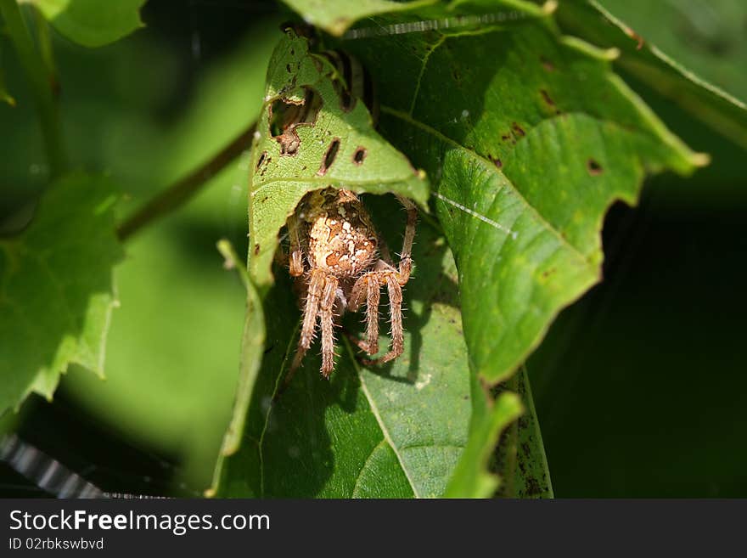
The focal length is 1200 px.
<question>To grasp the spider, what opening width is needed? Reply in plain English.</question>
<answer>I'd say 1.4 centimeters.</answer>
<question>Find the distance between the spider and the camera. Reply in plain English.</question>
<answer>Depth: 13.8 centimeters.</answer>
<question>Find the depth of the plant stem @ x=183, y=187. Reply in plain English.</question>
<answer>Close to 15.6 centimeters.</answer>
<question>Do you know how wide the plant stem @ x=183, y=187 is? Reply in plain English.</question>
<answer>Around 0.3 centimeters, I'd say.</answer>
